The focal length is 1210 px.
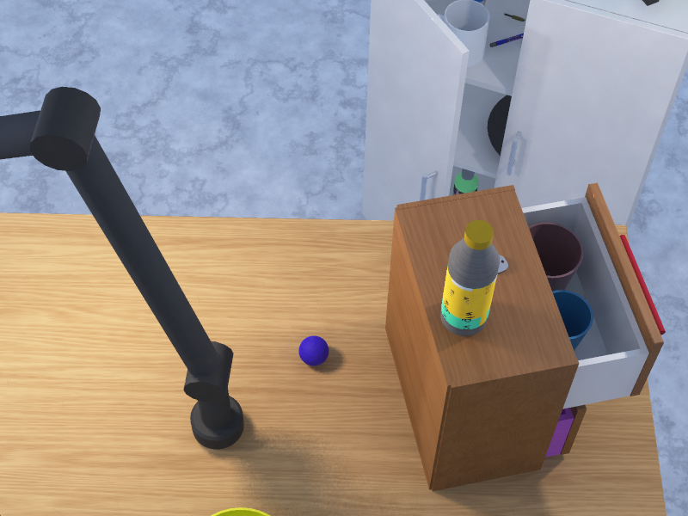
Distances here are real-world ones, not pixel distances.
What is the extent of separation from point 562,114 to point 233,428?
107.1 centimetres

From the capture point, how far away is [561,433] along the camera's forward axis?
1581 mm

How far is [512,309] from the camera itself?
1.427m

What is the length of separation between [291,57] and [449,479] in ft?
5.931

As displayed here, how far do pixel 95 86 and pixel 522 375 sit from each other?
2.015 metres

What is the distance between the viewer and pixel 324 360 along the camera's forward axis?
67.08 inches

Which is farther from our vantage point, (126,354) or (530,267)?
(126,354)

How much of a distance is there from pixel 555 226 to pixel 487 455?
308 mm

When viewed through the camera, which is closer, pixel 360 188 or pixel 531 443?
pixel 531 443

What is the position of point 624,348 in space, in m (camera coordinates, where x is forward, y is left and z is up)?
(1.493, -0.347, -0.112)

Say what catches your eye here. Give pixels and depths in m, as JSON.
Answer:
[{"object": "ball", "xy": [313, 350], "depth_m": 1.689}]

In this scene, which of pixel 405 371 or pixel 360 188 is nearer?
pixel 405 371

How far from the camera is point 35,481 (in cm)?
161.9

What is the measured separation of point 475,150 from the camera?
265.1 centimetres

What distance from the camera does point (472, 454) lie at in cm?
154.2

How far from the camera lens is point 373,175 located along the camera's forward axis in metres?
2.716

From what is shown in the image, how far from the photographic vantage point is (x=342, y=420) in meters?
1.675

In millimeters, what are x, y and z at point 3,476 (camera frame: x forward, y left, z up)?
(1623, 458, -293)
